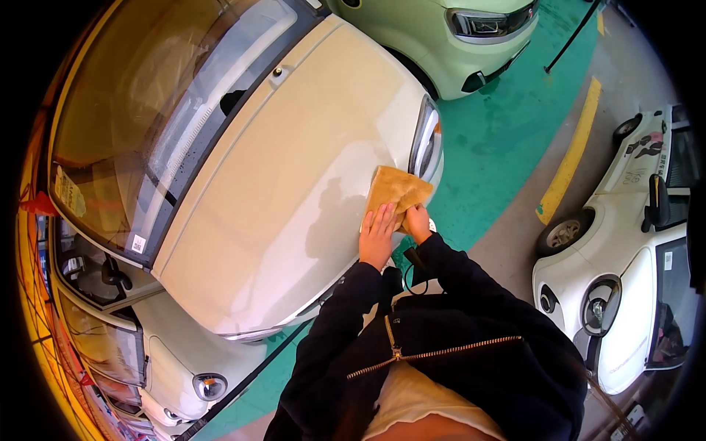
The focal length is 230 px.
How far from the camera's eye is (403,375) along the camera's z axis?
0.687 ft

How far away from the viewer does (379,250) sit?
21.35 inches

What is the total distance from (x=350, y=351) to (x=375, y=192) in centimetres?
36.2

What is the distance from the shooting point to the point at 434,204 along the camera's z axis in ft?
4.388

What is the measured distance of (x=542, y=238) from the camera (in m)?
1.084

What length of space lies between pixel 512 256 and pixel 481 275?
1.062 m

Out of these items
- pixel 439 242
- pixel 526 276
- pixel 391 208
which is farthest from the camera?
pixel 526 276

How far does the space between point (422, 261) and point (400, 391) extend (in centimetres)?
36.0

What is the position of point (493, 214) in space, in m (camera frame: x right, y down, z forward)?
(0.827, -0.135, 1.232)

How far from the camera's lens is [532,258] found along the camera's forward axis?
3.647ft

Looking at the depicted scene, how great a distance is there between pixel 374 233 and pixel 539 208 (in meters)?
1.307

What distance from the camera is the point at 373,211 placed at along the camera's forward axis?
0.544 m

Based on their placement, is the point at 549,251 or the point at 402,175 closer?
the point at 402,175

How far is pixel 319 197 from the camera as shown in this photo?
715 millimetres

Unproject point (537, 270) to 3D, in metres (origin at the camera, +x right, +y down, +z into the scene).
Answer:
(0.991, 0.191, 0.974)

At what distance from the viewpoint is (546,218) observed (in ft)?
3.730

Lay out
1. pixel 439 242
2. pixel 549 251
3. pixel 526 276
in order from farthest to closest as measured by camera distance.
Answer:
pixel 526 276 > pixel 549 251 > pixel 439 242

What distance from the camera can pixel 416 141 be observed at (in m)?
0.506

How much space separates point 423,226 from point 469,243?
926mm

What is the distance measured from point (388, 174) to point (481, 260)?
1.104 m

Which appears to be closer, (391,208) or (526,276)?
(391,208)

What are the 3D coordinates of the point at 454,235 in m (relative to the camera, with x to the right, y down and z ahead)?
(0.574, -0.004, 1.300)
